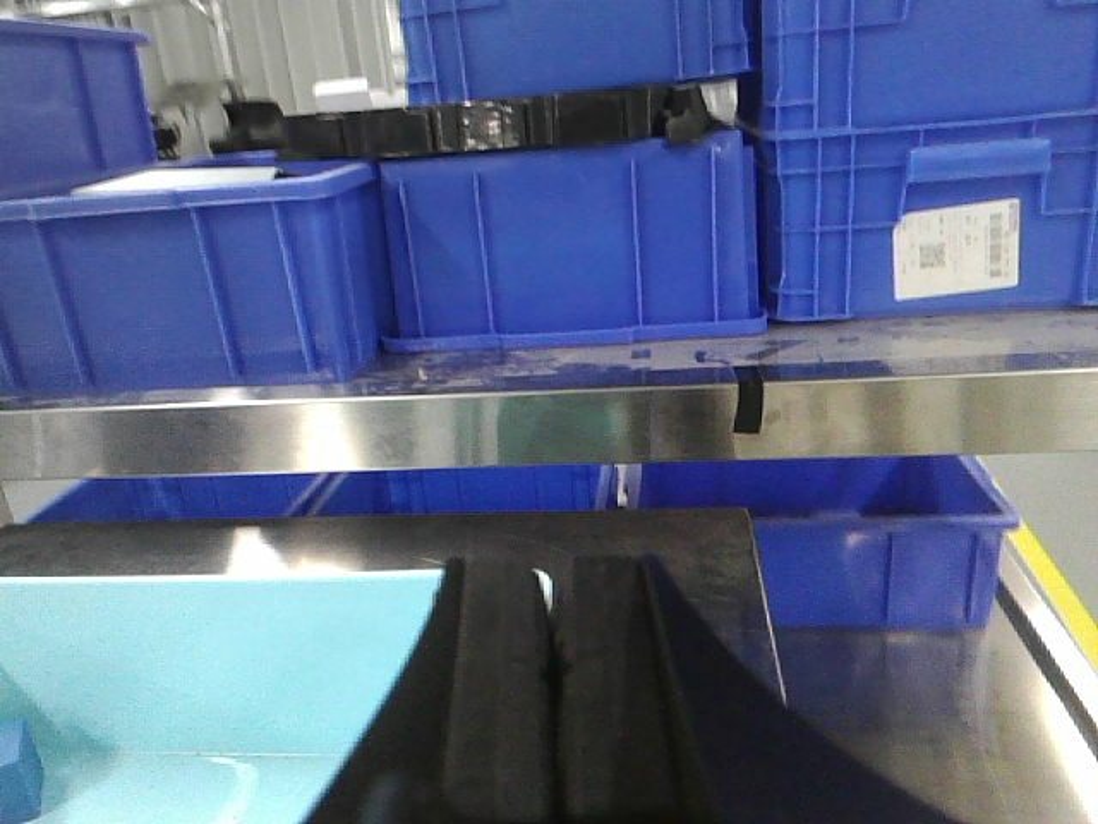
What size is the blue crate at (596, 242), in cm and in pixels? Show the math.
Actual size: about 32.1 cm
Edges: (392, 257), (753, 231)
Size in the image = sqrt((753 - 392)^2 + (257 - 231)^2) = 362 px
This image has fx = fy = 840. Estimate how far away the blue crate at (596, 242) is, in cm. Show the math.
Distance = focal length * actual size / size in the image = 840 * 32.1 / 362 = 74.5 cm
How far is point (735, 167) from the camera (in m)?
0.716
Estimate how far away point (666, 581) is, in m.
0.110
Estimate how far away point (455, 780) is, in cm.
7.5
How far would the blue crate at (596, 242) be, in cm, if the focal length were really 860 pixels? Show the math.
Distance = focal length * actual size / size in the image = 860 * 32.1 / 362 = 76.3 cm
